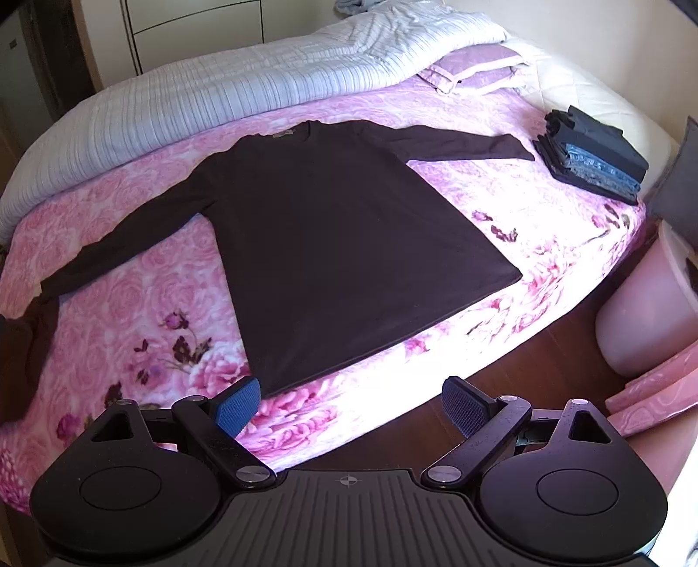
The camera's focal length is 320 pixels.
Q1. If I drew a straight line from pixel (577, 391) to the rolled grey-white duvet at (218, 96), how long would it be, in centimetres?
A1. 156.6

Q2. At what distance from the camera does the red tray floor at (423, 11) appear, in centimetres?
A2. not in this picture

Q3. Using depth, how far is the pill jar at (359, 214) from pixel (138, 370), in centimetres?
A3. not visible

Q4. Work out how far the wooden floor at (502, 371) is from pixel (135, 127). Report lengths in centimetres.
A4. 137.4

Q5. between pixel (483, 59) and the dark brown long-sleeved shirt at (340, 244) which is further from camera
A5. pixel (483, 59)

